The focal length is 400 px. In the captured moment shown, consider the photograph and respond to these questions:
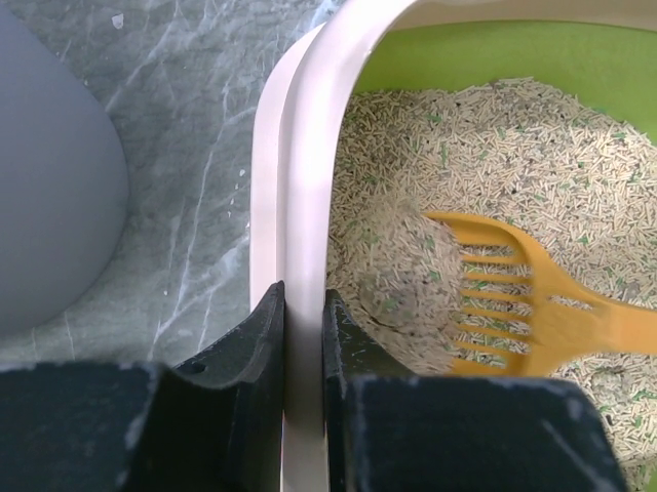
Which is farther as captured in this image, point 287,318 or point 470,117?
point 470,117

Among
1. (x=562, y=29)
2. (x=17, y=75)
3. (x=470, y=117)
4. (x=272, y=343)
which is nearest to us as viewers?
(x=272, y=343)

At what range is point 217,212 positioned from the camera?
271 millimetres

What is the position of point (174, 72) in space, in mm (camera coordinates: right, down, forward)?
(-105, -121, 274)

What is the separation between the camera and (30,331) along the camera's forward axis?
10.29 inches

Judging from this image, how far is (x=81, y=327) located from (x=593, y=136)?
36.2 cm

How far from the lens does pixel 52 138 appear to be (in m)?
0.189

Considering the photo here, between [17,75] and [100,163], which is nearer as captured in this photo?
[17,75]

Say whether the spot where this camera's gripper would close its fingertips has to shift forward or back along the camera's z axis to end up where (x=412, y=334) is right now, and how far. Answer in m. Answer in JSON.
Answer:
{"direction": "forward", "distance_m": 0.105}

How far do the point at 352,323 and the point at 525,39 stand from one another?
21.3 centimetres

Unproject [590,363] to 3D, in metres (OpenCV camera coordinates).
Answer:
(0.173, 0.076, 0.261)

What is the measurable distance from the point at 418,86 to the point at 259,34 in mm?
117

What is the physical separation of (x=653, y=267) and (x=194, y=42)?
34.2 centimetres

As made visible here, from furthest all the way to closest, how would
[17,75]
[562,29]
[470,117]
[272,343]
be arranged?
[470,117]
[562,29]
[17,75]
[272,343]

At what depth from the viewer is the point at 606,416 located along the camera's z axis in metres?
0.262

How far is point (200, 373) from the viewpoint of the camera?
72mm

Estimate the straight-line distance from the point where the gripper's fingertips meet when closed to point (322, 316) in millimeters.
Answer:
33

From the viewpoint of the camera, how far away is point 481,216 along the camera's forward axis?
25.0 centimetres

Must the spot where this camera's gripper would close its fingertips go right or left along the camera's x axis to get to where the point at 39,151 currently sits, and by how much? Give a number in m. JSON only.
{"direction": "left", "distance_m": 0.123}

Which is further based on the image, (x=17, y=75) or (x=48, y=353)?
(x=48, y=353)

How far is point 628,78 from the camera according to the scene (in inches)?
9.51

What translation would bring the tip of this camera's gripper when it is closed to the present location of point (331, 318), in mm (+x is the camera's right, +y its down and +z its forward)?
(7, 2, -38)

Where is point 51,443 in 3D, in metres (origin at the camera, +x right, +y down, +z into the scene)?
(-0.021, 0.015, 0.030)

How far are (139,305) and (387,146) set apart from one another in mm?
194

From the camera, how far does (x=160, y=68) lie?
0.897 ft

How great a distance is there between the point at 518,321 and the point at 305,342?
0.207 metres

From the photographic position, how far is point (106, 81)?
0.271 meters
